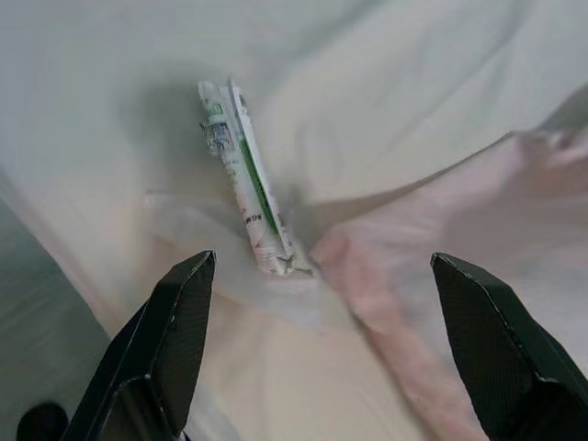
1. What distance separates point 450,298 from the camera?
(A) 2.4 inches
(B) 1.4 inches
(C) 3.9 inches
(C)
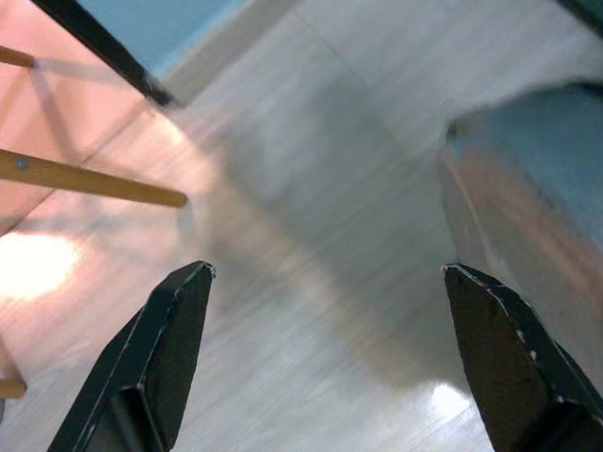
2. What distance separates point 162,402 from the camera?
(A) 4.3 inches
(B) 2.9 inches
(B)
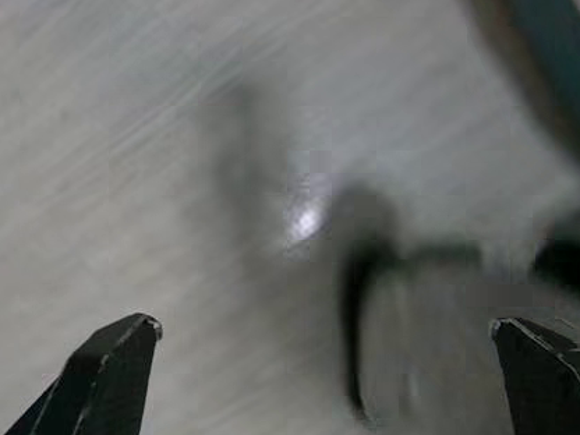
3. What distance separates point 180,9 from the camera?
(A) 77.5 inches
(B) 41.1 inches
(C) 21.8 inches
(C)
